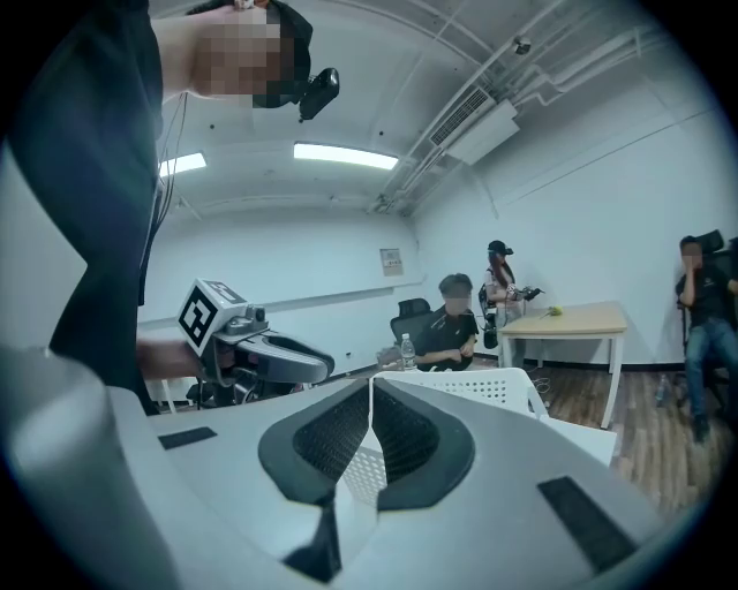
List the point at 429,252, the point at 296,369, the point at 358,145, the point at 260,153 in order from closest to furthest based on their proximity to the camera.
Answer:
the point at 296,369 < the point at 260,153 < the point at 358,145 < the point at 429,252

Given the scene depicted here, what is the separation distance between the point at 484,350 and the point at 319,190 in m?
3.72

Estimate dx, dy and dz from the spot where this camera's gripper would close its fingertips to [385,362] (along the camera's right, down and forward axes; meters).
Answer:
(0.291, 1.165, 2.841)

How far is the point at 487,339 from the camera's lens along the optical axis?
1.79m

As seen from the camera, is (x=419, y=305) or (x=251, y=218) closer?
(x=419, y=305)

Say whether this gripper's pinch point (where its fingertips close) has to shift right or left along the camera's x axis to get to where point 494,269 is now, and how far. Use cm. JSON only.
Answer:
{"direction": "right", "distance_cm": 130.0}

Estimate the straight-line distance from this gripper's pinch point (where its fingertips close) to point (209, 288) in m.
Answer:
0.20

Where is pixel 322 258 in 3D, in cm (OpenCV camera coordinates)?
(-79.8, -58.7, 285.6)

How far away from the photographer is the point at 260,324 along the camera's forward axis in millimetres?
211

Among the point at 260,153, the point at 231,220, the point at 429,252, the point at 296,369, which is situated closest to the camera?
the point at 296,369

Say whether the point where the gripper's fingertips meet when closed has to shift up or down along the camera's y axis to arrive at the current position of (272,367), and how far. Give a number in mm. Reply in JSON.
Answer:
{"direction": "down", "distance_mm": 27}

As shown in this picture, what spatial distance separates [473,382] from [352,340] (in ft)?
9.04

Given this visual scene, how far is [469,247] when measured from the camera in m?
2.46

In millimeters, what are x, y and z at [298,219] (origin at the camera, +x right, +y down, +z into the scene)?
(-1232, -1277, 2755)

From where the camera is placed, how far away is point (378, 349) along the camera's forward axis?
3132 millimetres

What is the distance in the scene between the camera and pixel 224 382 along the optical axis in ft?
0.49

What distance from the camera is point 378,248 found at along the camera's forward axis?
325.6cm

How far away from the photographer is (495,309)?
1659mm

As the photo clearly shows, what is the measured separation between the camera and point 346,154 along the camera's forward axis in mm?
1618

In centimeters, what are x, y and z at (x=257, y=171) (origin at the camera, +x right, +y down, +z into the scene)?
(-159.1, -174.3, 192.9)

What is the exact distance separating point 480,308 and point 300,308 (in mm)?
2840

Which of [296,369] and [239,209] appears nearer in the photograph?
[296,369]

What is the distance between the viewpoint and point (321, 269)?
2.84 m

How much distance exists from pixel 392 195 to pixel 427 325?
2.74m

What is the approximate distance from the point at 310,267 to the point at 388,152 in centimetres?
216.6

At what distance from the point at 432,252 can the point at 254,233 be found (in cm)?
319.2

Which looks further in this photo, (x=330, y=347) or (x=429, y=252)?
(x=429, y=252)
